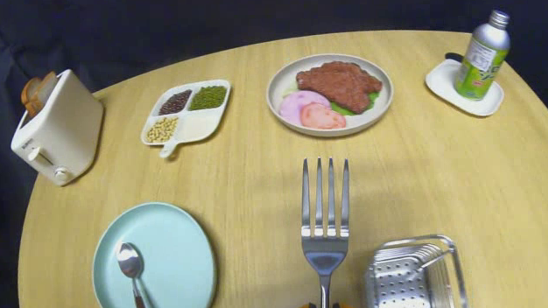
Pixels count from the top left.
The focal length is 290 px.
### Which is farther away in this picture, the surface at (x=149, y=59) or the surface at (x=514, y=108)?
the surface at (x=149, y=59)

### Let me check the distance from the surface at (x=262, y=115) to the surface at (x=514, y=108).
46.9 cm

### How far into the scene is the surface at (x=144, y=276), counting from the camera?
34.0 cm

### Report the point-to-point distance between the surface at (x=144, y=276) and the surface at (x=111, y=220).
14.5 cm

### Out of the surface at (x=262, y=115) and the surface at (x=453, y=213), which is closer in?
the surface at (x=453, y=213)

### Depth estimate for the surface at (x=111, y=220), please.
42.6 cm

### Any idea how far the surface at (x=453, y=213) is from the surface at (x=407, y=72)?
33.0 cm

